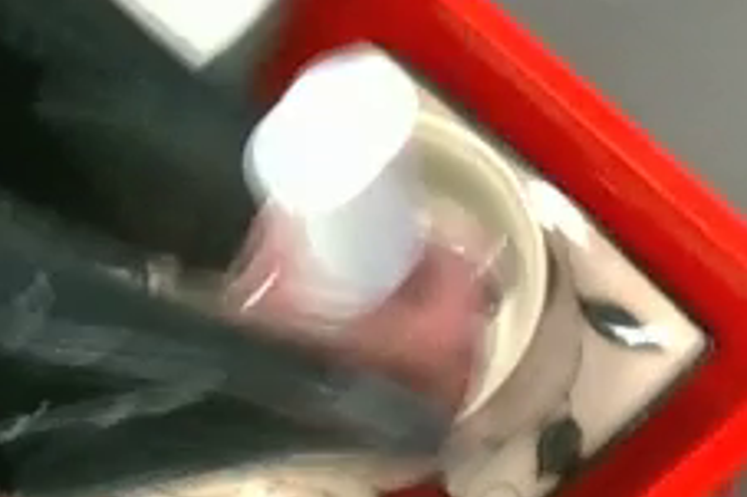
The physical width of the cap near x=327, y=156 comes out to 2.0 cm.
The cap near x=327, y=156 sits 15.0 cm from the camera.
